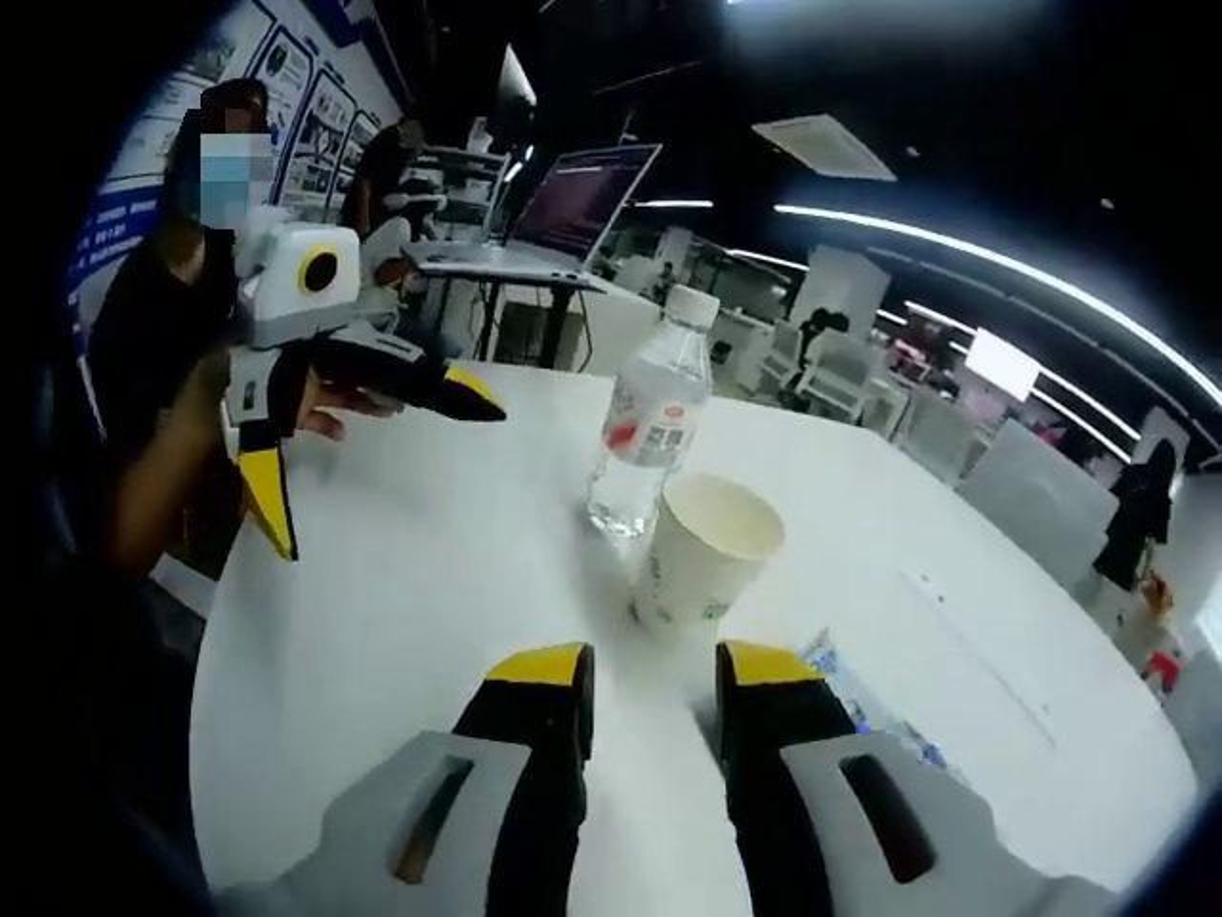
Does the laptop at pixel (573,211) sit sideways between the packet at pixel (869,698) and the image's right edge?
no
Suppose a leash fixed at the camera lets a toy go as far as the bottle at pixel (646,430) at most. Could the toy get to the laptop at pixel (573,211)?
no
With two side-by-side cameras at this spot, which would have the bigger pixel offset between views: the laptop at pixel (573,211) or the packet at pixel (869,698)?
the packet
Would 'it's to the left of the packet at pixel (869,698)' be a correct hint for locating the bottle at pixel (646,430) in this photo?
yes
